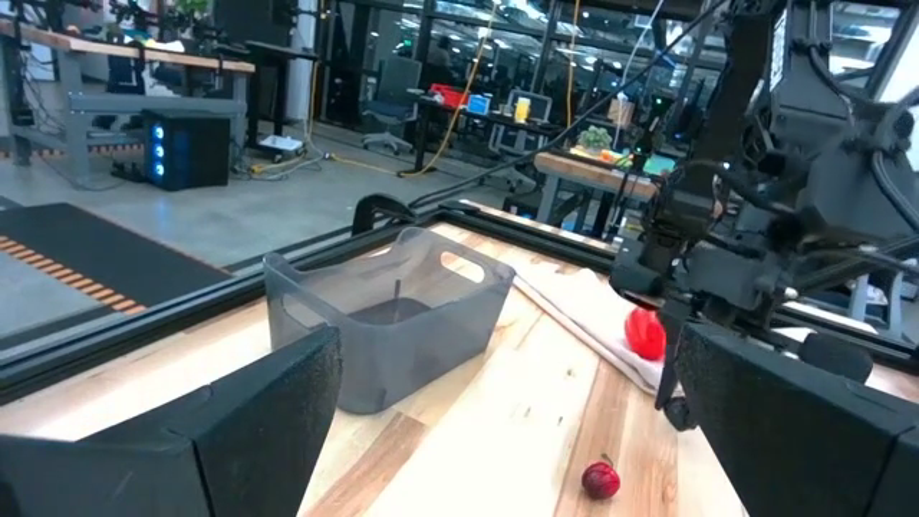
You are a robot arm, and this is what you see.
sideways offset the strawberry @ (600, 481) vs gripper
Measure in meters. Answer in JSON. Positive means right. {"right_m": 0.080}
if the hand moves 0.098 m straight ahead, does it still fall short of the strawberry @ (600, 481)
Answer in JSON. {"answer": true}
